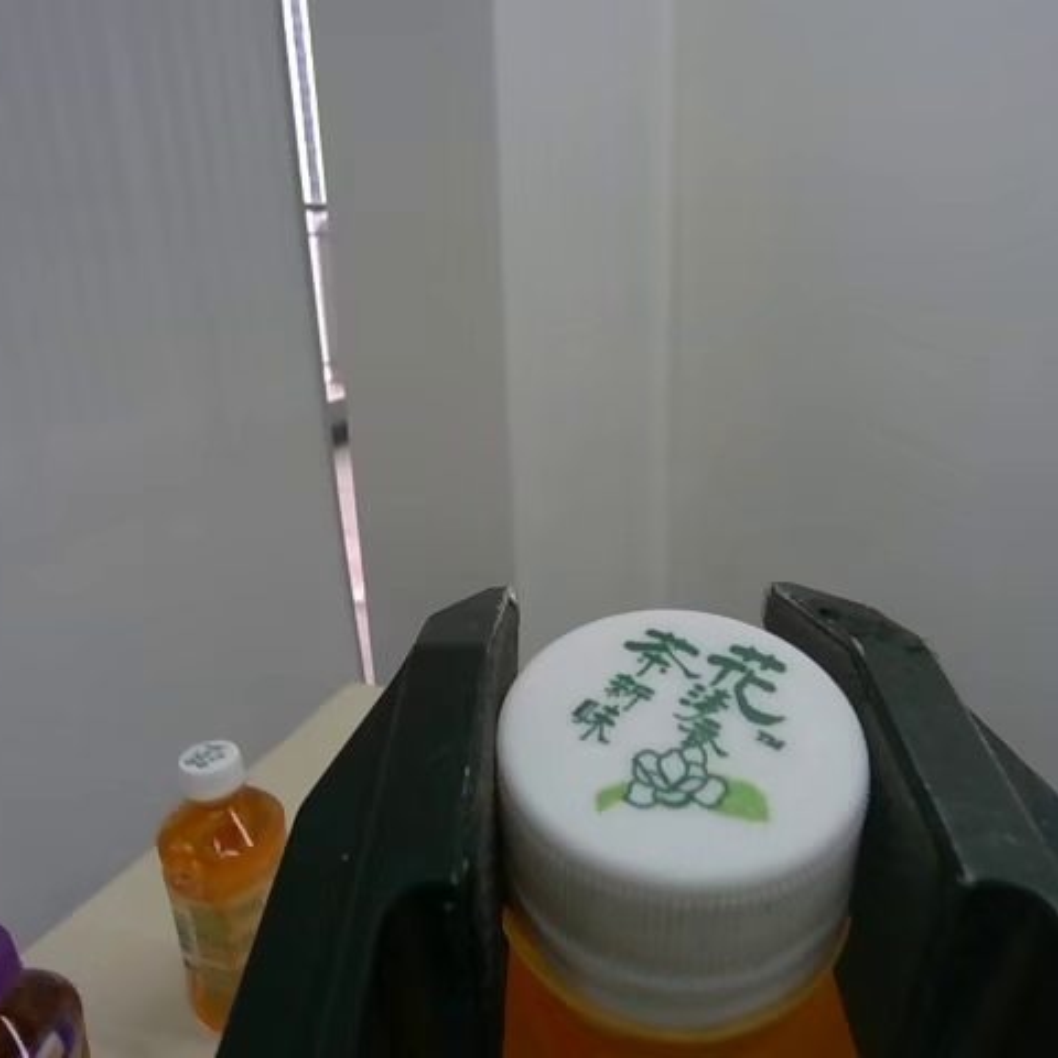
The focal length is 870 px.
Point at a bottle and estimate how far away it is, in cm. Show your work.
Position in the image: (686, 765)
Opposite edges: (503, 834), (858, 834)
Apparent span = 858 - 503 = 355 px
Real span: about 2.7 cm
Distance = focal length * real span / apparent span = 870 * 2.7 / 355 = 6.6 cm
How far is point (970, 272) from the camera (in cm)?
76.8
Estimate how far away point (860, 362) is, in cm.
80.6
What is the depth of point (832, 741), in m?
0.069
